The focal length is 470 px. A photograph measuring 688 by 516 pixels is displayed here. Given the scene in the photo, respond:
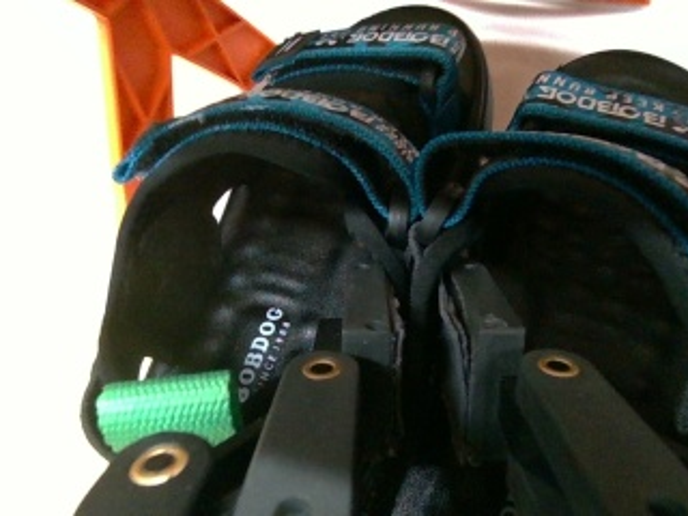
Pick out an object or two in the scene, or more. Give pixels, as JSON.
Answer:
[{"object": "sandals", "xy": [416, 203]}]

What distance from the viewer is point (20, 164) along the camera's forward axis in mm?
268

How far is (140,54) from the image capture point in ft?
0.605

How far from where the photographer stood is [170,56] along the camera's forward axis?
20.1 cm

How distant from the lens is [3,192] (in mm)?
258

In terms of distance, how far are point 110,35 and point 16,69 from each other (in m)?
0.205

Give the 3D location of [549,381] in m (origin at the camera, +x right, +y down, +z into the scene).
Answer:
(0.028, 0.017, 0.062)

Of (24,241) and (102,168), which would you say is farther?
(102,168)

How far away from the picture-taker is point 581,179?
0.081 m

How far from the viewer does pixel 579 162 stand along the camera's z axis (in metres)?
0.081

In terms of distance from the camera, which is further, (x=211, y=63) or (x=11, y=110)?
(x=11, y=110)

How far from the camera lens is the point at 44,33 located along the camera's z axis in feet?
1.116

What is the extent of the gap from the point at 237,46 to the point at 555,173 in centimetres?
20.0

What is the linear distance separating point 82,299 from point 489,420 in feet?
0.641

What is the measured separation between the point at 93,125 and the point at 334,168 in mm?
237

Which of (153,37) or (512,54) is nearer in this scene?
(153,37)

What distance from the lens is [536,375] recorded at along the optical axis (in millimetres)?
63

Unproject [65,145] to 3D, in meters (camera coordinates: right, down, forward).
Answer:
(-0.155, -0.063, 0.271)
